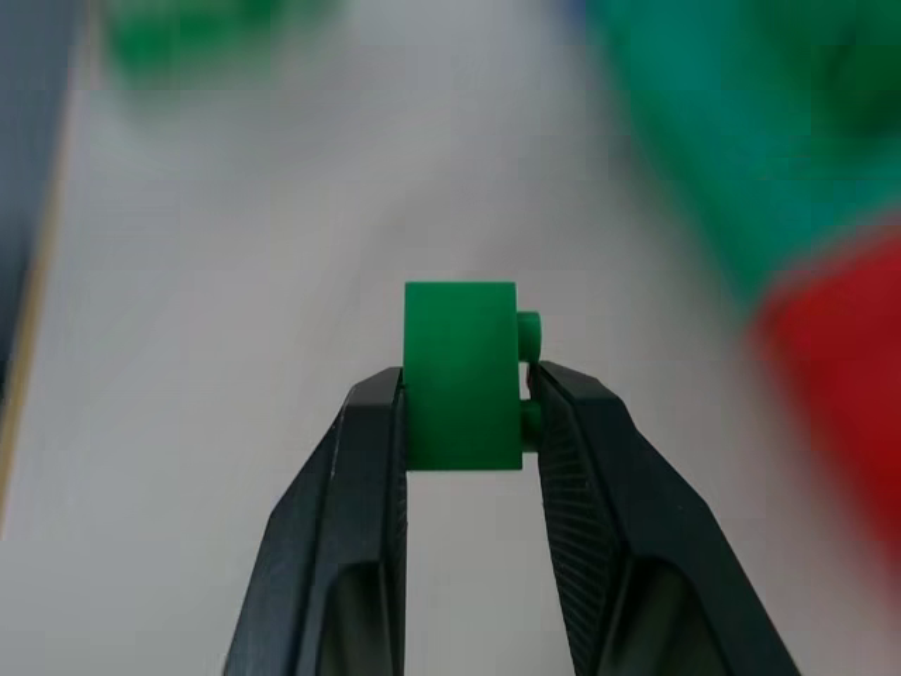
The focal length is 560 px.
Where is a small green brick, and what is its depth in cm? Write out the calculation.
Location: (461, 371)
Edge pixels: (470, 282), (470, 471)
Size in the image = 471 - 282 = 189 px
Real size ≈ 3.1 cm
Distance = focal length · real size / size in the image = 560 · 3.1 / 189 = 9.2 cm
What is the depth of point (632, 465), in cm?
6.6
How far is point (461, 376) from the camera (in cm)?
9.1
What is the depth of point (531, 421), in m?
0.091
